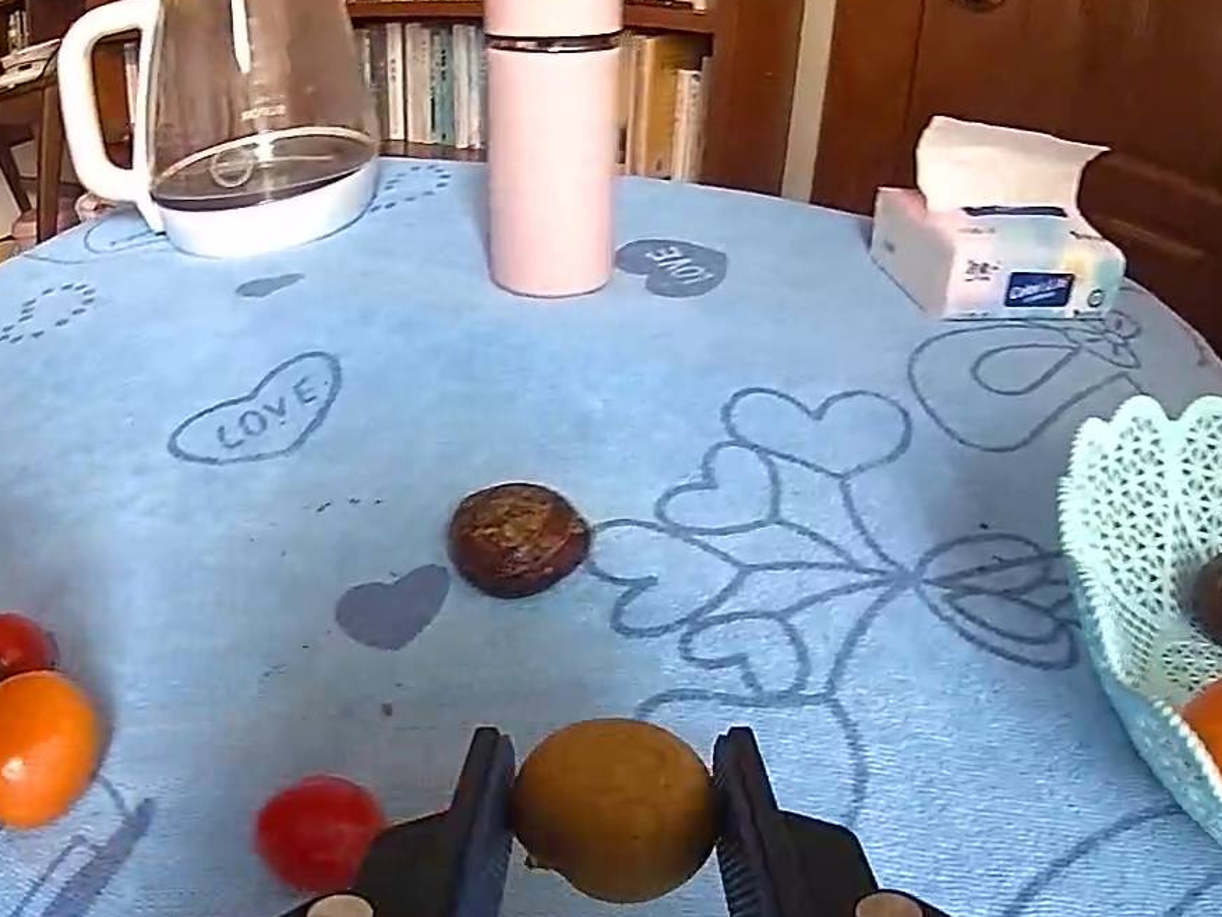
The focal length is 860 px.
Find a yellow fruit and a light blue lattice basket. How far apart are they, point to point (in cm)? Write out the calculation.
Yellow fruit: pixel (611, 807), depth ≈ 10.6 cm
Light blue lattice basket: pixel (1154, 491), depth ≈ 26.1 cm
Difference across the image ≈ 20.1 cm
Depth difference = 26.1 - 10.6 = 15.5 cm
Distance = √(difference across the image² + depth difference²) = √(20.1² + 15.5²) = 25.4 cm
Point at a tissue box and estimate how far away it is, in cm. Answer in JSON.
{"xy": [991, 258], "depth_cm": 39.8}
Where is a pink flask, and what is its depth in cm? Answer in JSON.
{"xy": [548, 20], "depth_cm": 32.5}
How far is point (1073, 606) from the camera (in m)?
0.26
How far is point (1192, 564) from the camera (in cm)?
26.0
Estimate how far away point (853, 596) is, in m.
0.26
